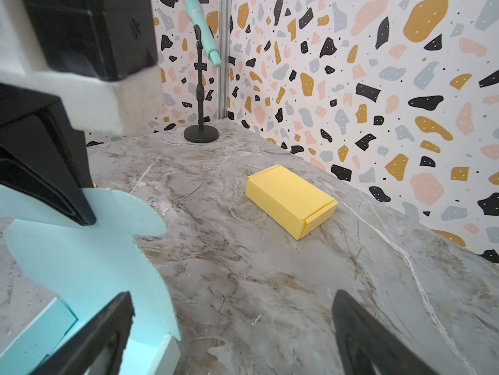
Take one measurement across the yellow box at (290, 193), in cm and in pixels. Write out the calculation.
True size ≈ 10.6 cm
Edge pixels: (271, 217), (303, 179)
Size in pixels = √((303 − 271)² + (217 − 179)²) = 50 px
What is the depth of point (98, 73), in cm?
7.1
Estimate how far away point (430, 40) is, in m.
0.394
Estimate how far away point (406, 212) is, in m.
0.488
